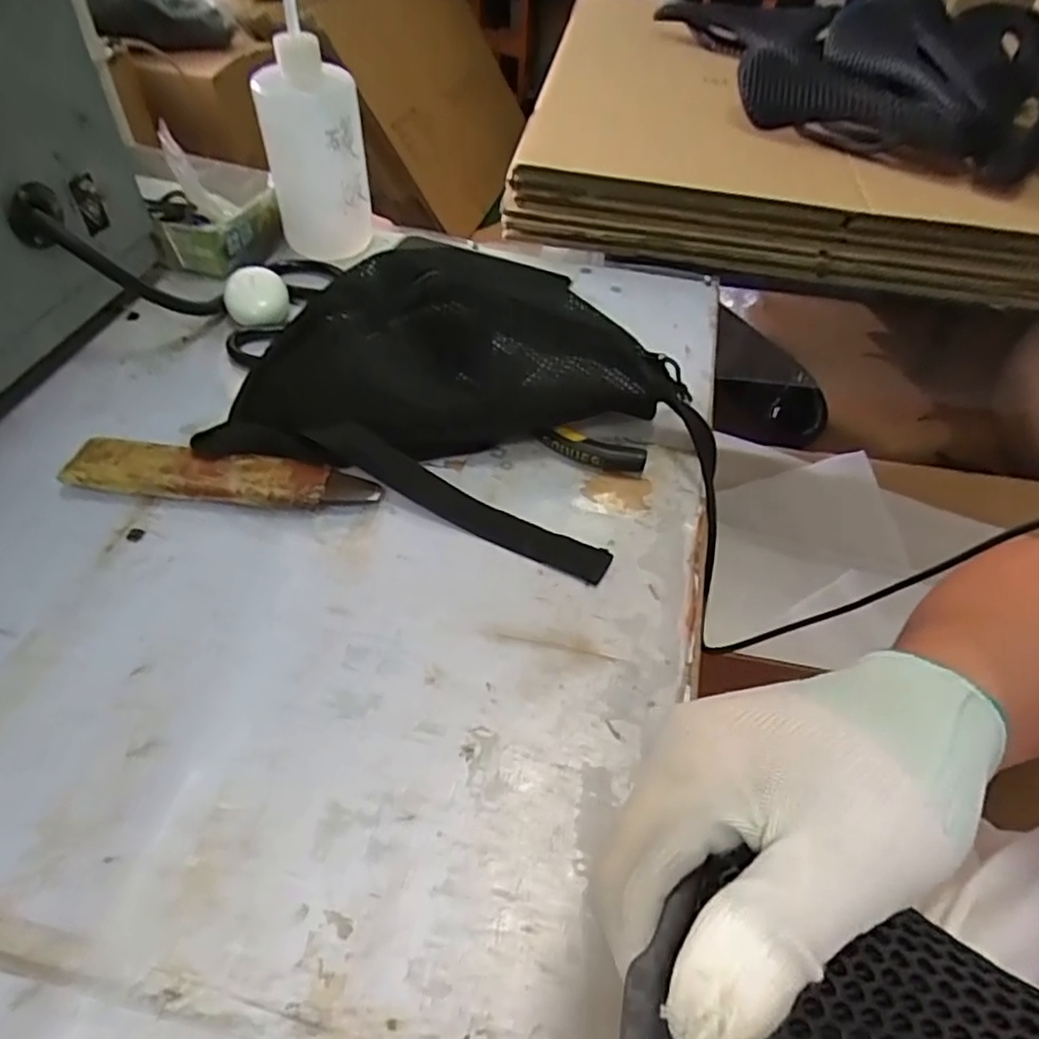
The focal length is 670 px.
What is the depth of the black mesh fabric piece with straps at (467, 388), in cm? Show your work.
Edges: (265, 348), (712, 493)
True size ~ 29.6 cm
Size in pixels = sqrt((712 - 265)**2 + (493 - 348)**2) = 470 px
Distance from the camera = focal length * true size / size in pixels = 670 * 29.6 / 470 = 42.2 cm
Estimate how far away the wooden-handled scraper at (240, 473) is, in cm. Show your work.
Edges: (70, 460), (382, 496)
True size ~ 19.4 cm
Size in pixels = sqrt((382 - 70)**2 + (496 - 460)**2) = 314 px
Distance from the camera = focal length * true size / size in pixels = 670 * 19.4 / 314 = 41.4 cm
